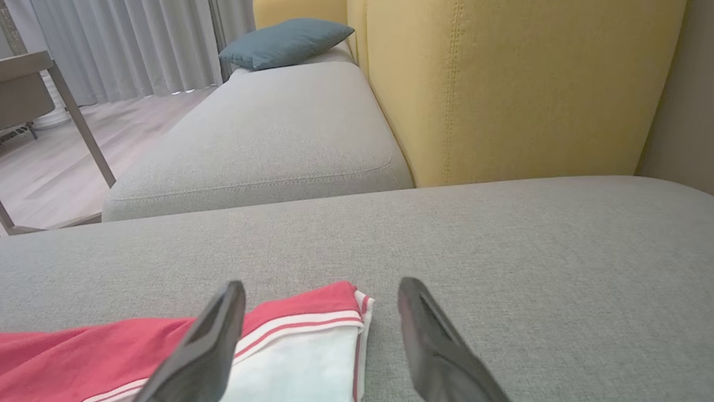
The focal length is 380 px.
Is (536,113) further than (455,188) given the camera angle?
Yes

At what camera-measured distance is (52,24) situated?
3313mm

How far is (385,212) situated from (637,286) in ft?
0.715

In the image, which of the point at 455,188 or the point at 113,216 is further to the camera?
the point at 113,216

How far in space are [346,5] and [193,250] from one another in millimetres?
2542

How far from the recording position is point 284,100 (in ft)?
3.292

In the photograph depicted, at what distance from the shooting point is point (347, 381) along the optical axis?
19.6cm

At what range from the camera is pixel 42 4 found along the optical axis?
3241 mm

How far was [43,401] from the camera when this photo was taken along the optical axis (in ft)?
0.628

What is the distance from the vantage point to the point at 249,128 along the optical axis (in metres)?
0.783

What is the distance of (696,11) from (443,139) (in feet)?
1.068

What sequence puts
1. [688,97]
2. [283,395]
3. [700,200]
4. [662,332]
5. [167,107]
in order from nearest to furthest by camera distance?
[283,395]
[662,332]
[700,200]
[688,97]
[167,107]

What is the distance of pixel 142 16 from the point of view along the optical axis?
337.6 centimetres

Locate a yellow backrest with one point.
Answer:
(516, 68)

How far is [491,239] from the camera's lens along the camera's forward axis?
0.347 m

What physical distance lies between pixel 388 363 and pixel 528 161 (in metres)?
0.441

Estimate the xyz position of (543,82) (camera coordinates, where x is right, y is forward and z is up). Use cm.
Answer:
(23.4, 53.1, 14.7)

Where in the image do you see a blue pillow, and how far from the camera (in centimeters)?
(284, 41), 166.4 centimeters

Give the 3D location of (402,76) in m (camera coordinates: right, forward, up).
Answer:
(0.083, 0.766, 0.230)
